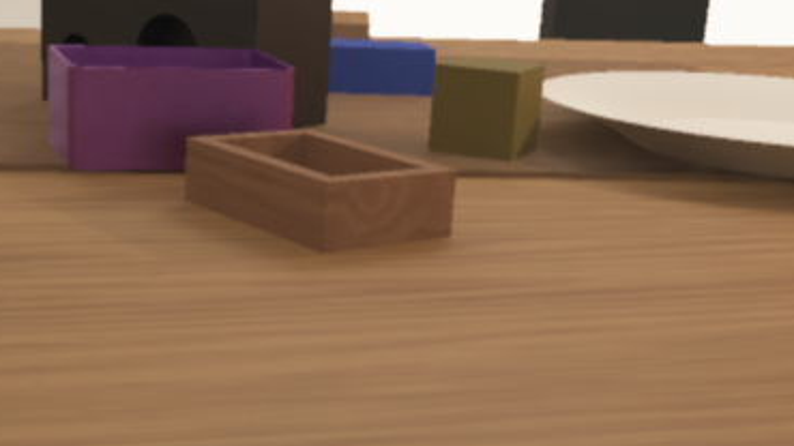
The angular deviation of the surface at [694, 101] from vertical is 71°.
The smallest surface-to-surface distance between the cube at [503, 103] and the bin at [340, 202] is 9cm.
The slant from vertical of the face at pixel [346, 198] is 0°.
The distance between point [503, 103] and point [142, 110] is 15cm.
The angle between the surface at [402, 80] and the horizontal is 90°.
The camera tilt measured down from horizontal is 13°.
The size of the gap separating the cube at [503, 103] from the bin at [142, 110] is 7cm.
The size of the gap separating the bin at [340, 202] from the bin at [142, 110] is 2cm.
